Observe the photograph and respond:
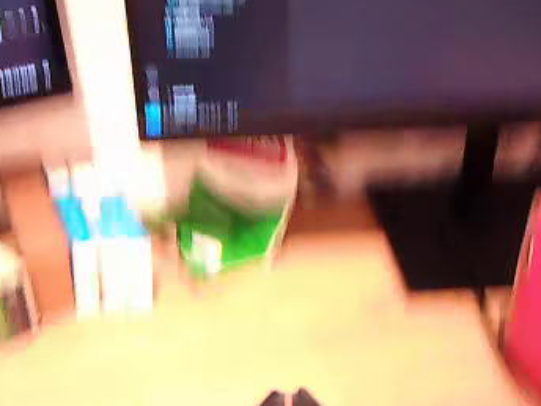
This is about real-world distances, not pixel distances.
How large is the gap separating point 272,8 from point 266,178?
0.149m

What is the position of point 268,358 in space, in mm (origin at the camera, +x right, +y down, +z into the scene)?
(-2, 103, 465)

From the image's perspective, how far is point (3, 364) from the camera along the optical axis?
0.466m

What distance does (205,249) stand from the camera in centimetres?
55.7

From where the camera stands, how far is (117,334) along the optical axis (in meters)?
0.491

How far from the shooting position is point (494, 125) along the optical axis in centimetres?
49.5

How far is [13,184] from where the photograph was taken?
0.573 meters

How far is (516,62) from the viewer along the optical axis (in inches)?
18.63

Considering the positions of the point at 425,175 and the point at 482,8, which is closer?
the point at 482,8

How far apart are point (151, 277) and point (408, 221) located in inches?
8.91

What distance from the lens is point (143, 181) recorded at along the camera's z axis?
1.991 ft

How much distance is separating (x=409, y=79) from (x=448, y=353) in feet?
0.598

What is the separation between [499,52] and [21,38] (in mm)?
317

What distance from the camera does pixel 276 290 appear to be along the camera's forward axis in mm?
533

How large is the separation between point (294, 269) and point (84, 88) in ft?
0.708

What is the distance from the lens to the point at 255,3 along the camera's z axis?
17.60 inches

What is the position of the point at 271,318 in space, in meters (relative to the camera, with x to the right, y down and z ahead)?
(0.001, 0.083, 0.503)

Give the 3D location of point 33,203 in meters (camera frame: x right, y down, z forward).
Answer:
(-0.181, 0.001, 0.547)

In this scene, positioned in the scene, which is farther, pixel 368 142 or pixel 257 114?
pixel 368 142

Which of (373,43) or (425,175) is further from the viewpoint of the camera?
(425,175)

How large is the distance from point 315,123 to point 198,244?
145 mm
